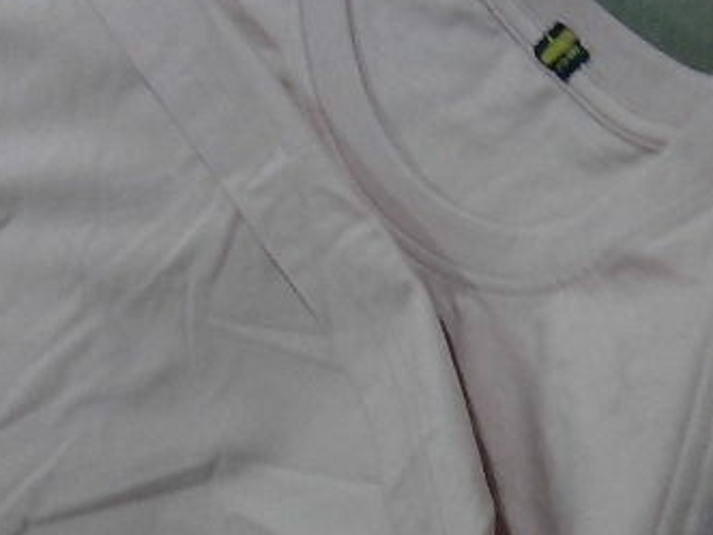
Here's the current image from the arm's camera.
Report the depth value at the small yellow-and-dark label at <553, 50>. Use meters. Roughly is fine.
0.30
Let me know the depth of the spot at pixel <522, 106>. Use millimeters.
304
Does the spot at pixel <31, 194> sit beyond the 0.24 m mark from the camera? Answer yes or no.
yes
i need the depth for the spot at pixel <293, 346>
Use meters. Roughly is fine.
0.32
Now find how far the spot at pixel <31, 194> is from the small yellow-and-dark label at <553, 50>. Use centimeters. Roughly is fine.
18
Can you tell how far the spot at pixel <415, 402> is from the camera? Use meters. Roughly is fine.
0.29
